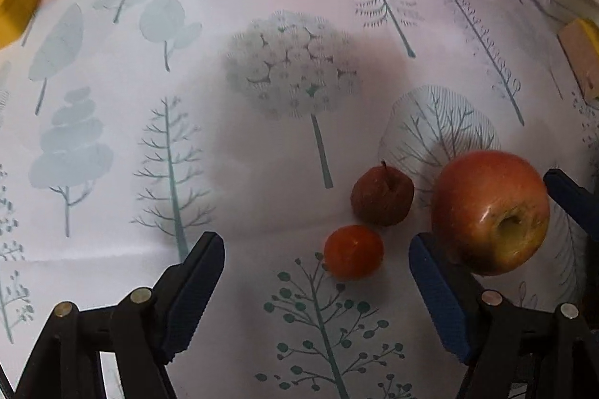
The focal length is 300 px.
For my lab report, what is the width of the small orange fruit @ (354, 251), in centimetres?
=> ~2.8 centimetres
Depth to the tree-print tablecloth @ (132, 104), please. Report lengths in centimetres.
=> ~15.6 centimetres
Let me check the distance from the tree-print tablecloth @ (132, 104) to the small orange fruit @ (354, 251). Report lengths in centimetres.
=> ~15.3 centimetres
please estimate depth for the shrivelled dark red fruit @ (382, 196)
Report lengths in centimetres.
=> ~13.3 centimetres
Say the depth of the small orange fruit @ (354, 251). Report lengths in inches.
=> ~4.8 inches
